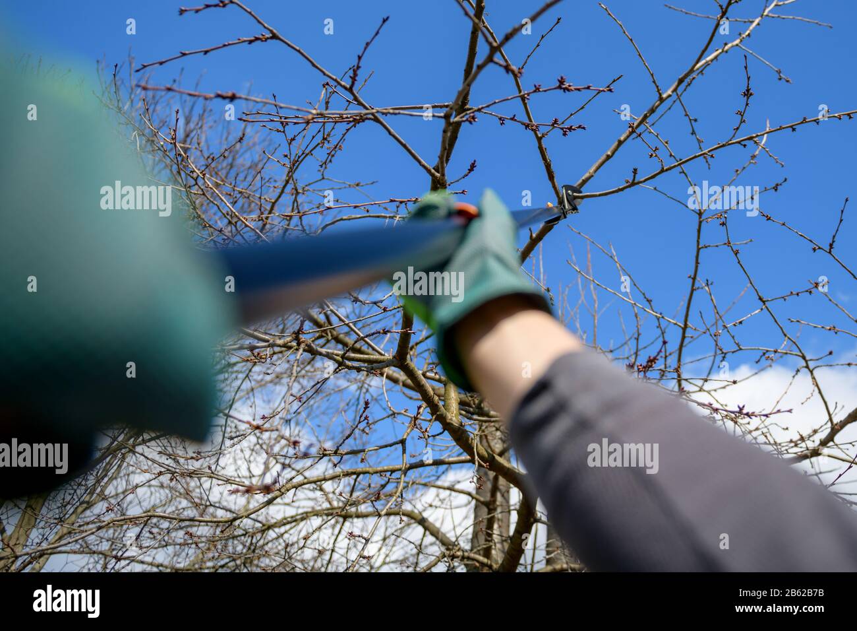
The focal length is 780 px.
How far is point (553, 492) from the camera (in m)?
0.425
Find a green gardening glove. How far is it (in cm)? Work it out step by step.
Position in the image: (469, 274)
Opposite edges: (446, 376), (491, 191)
Apparent span = sqrt((491 - 446)**2 + (376 - 191)**2) = 190 px
Physical span ~ 12.9 cm
Distance = focal length * physical span / apparent span = 780 * 12.9 / 190 = 53.0 cm
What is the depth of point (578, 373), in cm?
44.2
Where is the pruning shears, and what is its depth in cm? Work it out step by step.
Position in the image: (352, 257)
Opposite edges: (234, 285), (576, 205)
Apparent span = sqrt((576 - 234)**2 + (285 - 205)**2) = 351 px
Physical span ~ 25.2 cm
Distance = focal length * physical span / apparent span = 780 * 25.2 / 351 = 56.0 cm
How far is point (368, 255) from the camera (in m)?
0.575
